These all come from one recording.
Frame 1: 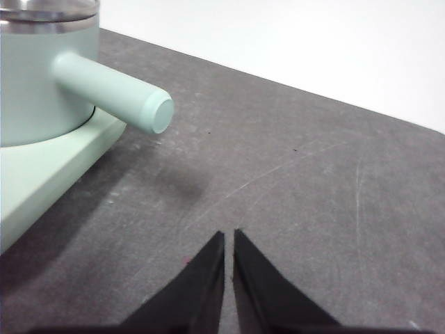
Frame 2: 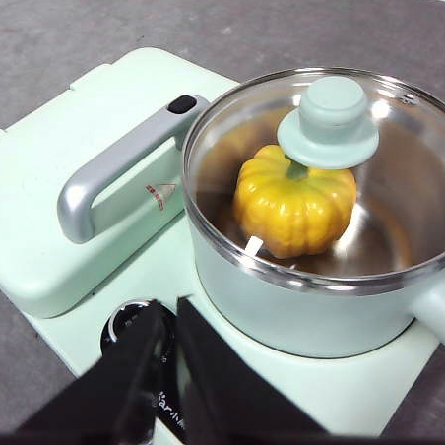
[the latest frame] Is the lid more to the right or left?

Right

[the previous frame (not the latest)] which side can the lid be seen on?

Left

